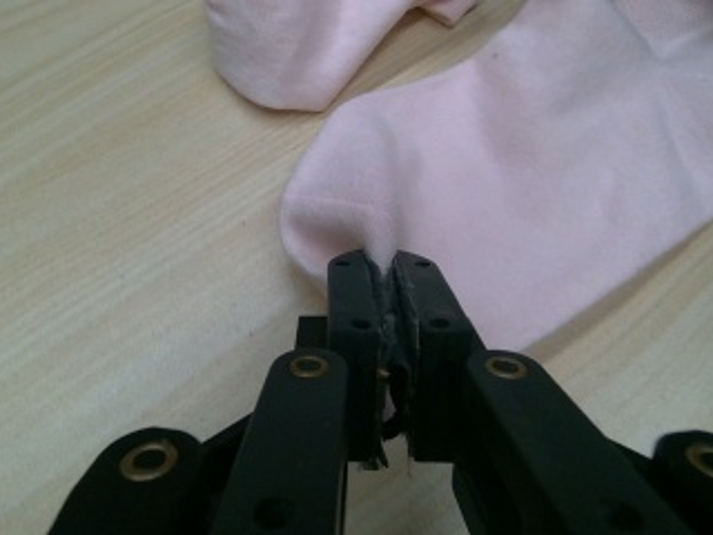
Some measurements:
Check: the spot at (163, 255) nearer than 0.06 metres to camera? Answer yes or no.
no
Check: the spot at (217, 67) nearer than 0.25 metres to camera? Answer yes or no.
yes
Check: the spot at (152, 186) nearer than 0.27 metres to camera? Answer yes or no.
yes
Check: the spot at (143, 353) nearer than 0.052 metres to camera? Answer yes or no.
no
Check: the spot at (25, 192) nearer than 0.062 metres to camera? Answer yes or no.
no
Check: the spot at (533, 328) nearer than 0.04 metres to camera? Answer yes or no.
no
